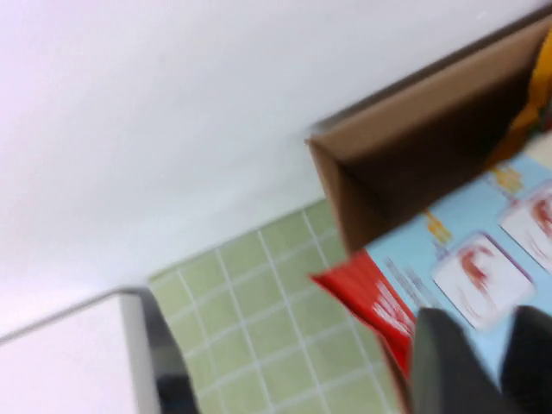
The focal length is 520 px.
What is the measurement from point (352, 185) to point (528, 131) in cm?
11.7

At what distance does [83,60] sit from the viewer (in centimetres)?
22.4

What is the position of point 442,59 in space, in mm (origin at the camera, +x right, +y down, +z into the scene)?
(100, -91, 309)

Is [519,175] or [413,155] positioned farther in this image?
[413,155]

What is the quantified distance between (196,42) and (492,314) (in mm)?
184

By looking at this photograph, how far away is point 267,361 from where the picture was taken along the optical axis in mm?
465

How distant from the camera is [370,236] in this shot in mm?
348

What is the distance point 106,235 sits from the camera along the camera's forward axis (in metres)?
0.41

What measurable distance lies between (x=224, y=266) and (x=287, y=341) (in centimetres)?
9.4

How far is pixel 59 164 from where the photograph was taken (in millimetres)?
296

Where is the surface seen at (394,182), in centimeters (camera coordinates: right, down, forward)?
(9.9, -2.6, 42.4)

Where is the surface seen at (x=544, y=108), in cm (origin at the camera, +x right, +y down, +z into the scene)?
(16.2, -6.3, 31.4)

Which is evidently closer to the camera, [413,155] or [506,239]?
[506,239]

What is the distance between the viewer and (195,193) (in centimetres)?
38.5

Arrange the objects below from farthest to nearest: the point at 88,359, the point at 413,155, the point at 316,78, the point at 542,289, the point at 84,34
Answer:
the point at 88,359 → the point at 413,155 → the point at 316,78 → the point at 542,289 → the point at 84,34

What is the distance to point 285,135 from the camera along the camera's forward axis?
34.1 cm

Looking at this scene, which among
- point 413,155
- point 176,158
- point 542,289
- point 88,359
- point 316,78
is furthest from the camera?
point 88,359

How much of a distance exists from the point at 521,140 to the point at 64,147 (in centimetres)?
28.3

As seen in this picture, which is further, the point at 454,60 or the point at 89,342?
the point at 89,342

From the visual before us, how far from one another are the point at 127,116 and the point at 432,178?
260 mm

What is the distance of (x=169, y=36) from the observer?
225 millimetres

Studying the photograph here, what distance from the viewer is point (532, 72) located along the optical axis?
0.32 m

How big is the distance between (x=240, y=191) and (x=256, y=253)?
0.335 ft
